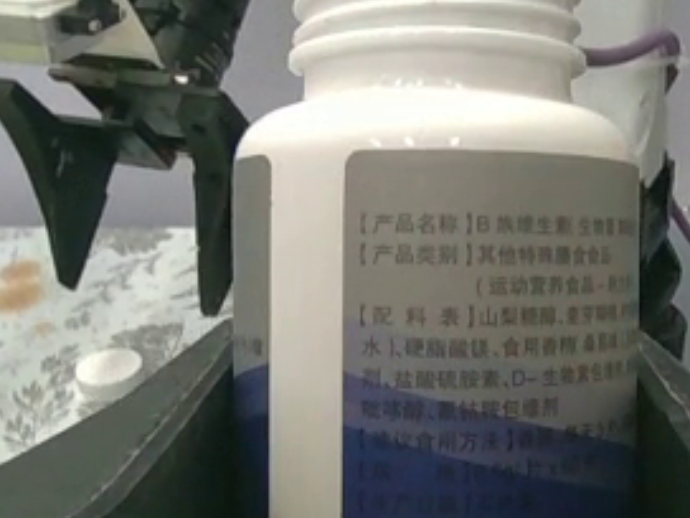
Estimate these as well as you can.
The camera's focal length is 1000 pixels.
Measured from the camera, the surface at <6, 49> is 45.5 cm away.
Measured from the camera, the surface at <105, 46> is 47.6 cm away.
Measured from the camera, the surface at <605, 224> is 10.8 cm away.
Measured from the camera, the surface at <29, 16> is 43.7 cm away.
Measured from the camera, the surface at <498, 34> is 11.0 cm away.
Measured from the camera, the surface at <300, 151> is 10.7 cm away.
